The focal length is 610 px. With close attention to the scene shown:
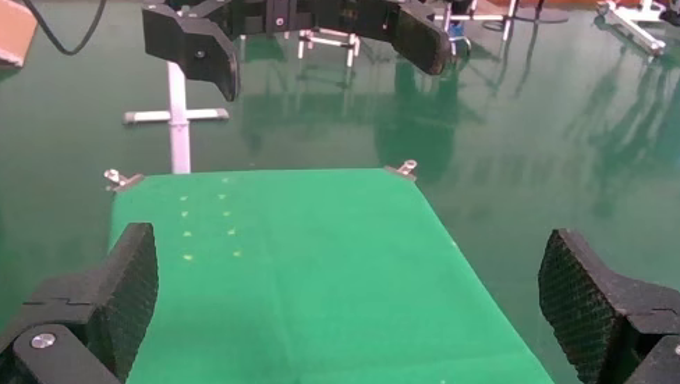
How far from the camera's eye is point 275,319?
88.2cm

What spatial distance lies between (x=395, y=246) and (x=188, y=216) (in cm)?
38.1

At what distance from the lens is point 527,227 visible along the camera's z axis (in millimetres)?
2353

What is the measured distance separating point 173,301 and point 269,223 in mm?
246

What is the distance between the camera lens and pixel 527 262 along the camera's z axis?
217.2 cm

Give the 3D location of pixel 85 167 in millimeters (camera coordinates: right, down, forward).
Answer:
(-1028, -99, 2412)

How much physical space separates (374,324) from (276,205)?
35.7 centimetres

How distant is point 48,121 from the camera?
108.36 inches

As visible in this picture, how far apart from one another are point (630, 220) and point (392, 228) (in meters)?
1.709

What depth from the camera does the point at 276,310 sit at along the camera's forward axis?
898 mm

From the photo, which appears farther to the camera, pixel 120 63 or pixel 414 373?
pixel 120 63

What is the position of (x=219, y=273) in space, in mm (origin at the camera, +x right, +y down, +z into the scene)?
(-195, 132, 971)

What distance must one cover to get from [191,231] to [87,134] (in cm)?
184.1

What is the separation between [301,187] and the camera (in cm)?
120.0

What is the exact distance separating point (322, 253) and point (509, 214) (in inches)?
61.63

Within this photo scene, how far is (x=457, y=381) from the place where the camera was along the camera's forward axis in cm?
79.1

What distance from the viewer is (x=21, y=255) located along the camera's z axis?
1.931 meters

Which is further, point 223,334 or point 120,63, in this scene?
point 120,63

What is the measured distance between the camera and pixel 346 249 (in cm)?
103.2

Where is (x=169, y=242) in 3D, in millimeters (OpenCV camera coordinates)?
(-295, 88, 1036)
